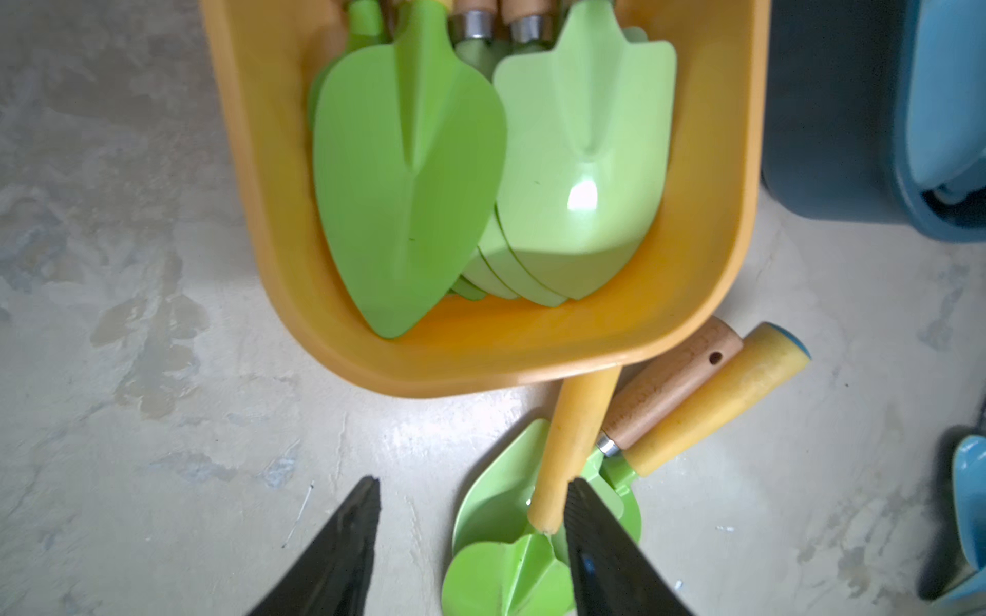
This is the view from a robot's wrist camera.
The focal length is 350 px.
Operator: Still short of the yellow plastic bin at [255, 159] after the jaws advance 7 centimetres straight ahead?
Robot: no
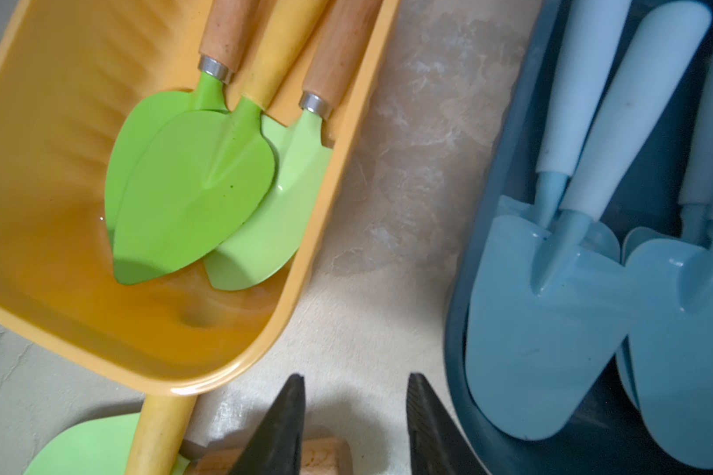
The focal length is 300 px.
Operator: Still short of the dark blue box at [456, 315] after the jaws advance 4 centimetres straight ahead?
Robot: no
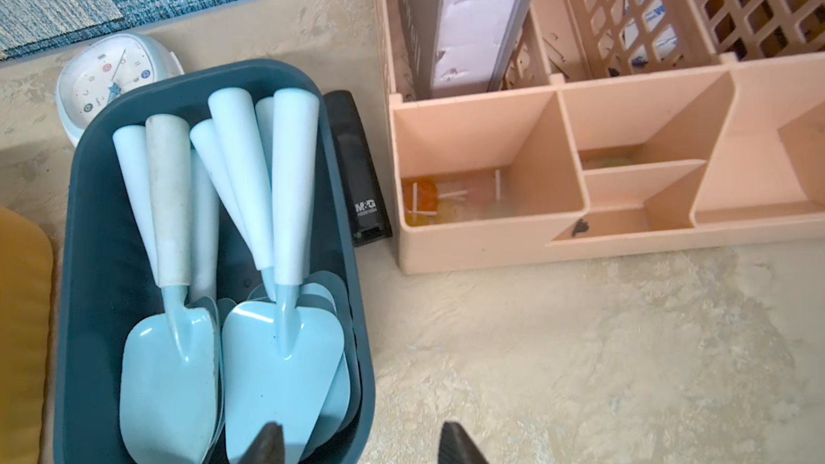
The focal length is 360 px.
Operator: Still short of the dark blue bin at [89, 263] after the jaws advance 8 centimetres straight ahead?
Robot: yes
